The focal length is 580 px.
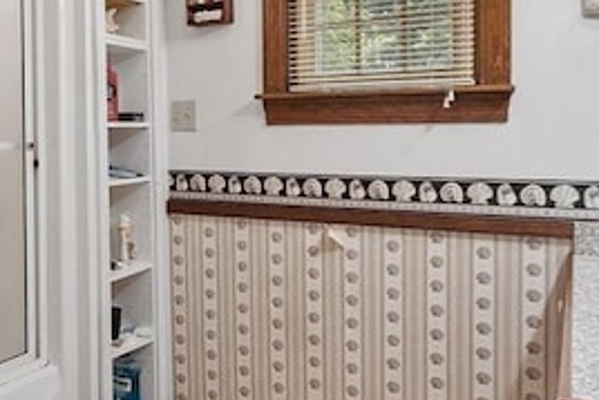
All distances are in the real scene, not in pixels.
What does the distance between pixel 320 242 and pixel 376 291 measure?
27 centimetres

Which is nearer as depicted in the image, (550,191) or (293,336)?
(550,191)

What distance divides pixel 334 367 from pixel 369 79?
1.08 meters

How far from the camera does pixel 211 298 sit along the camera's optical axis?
8.07 feet

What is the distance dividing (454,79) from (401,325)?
2.89 ft

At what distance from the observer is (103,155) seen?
7.03 ft

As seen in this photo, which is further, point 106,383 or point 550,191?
point 106,383

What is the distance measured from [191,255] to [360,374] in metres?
0.84

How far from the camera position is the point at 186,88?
2427 mm

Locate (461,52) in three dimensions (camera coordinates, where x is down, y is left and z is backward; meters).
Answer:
(-0.51, -0.55, -1.93)

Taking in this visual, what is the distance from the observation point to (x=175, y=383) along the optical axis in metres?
2.60

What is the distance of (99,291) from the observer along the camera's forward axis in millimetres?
2185

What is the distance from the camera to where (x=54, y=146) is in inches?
80.2

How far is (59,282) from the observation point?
2.09 m

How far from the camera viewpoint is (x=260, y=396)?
7.91ft

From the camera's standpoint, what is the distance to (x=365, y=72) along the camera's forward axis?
209cm

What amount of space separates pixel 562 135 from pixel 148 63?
158 cm

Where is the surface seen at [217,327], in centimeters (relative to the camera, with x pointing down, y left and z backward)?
(51, 33, -247)

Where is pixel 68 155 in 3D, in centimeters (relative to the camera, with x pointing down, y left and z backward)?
(-17, 81, -207)

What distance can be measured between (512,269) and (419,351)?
1.47 ft
